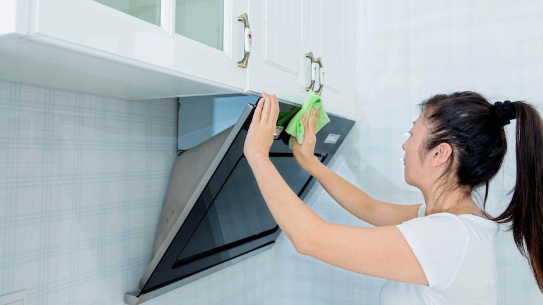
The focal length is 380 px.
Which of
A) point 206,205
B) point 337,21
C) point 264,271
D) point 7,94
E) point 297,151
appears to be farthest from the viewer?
point 264,271

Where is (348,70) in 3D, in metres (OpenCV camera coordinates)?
(0.30, -0.32, 1.50)

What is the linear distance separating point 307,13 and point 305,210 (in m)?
0.63

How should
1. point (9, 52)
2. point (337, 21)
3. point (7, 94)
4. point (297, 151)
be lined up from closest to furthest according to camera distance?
point (9, 52) → point (7, 94) → point (297, 151) → point (337, 21)

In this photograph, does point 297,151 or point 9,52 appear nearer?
point 9,52

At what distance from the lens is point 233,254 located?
4.34 feet

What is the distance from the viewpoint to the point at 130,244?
104 centimetres

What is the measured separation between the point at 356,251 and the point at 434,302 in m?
0.24

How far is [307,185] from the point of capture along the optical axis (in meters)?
1.56

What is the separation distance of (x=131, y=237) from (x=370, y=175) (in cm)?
95

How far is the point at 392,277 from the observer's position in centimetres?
79

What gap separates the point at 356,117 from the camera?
1.59 meters

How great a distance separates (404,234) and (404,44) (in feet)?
3.22

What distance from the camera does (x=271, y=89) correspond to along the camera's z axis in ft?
3.06

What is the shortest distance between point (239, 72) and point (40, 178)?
49cm

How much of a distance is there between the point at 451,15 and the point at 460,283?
1.06m

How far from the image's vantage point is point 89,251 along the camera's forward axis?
3.08 ft

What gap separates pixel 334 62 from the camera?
136 cm

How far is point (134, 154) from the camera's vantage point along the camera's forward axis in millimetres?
1048

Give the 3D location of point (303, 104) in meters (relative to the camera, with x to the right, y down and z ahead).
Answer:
(0.08, -0.13, 1.01)

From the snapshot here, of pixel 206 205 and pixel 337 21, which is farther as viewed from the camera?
pixel 337 21

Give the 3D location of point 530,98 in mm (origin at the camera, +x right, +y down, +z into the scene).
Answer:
(891, -187, 1324)

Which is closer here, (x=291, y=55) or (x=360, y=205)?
(x=291, y=55)
